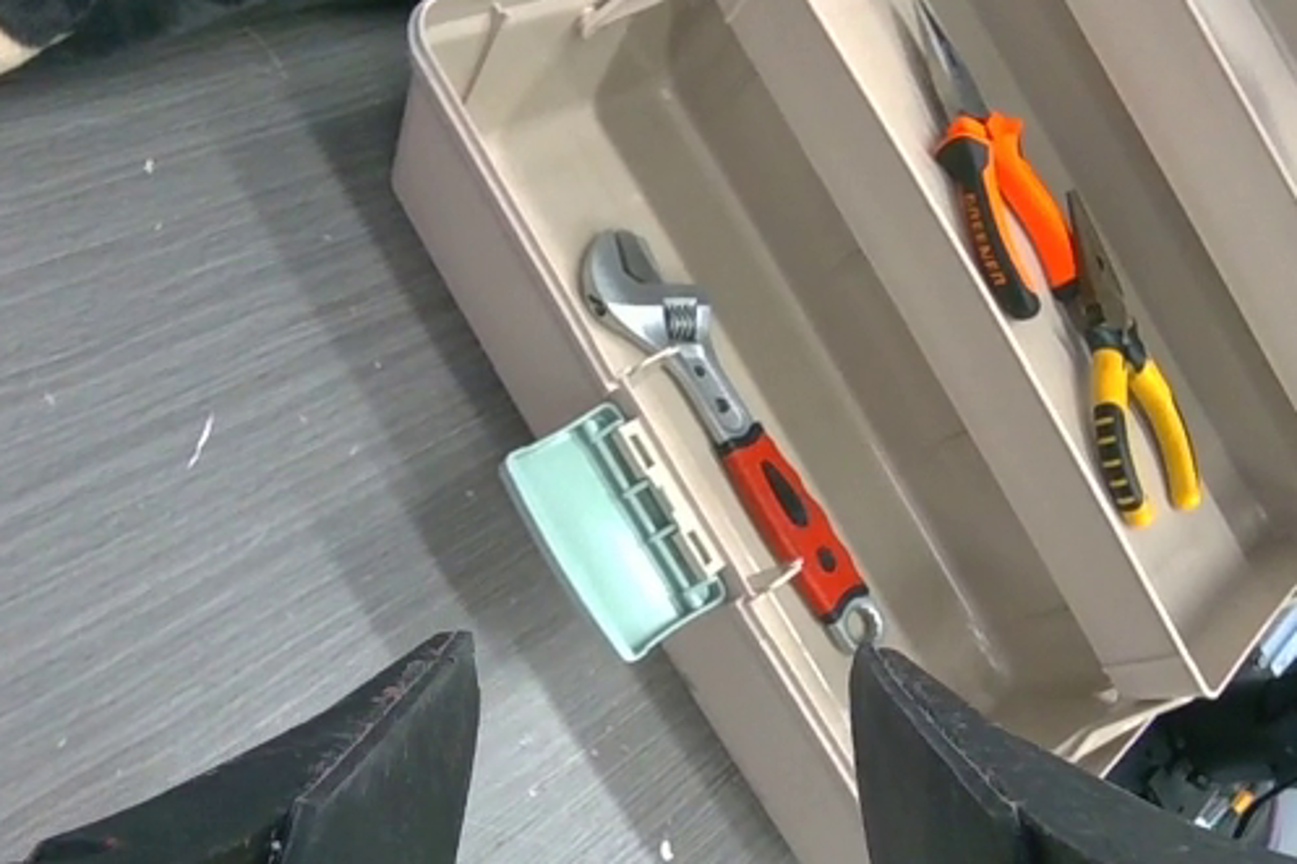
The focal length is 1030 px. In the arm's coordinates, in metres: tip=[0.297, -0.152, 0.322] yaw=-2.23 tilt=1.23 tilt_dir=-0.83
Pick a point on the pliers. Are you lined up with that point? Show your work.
Pliers: at (979, 150)
Where the gripper would land if lowered straight down: (320, 787)
Offset right in the picture ~ 0.233 m
Offset up in the picture ~ 0.284 m
Picture right, in the arm's axes = (cos(yaw), sin(yaw)) = (cos(-2.23), sin(-2.23)) = (-0.612, -0.790)
Picture up, in the arm's axes = (-sin(yaw), cos(yaw)) = (0.790, -0.612)
Move = offset right * picture right + offset up * picture up = 0.233 * (-0.612, -0.790) + 0.284 * (0.790, -0.612) = (0.082, -0.358) m
Target = tip + move = (0.297, -0.152) + (0.082, -0.358) = (0.379, -0.510) m
Length of the move = sqrt(0.082**2 + (-0.358)**2) = 0.367 m
Lined up (within 0.02 m)? 0.367 >= 0.02, so no
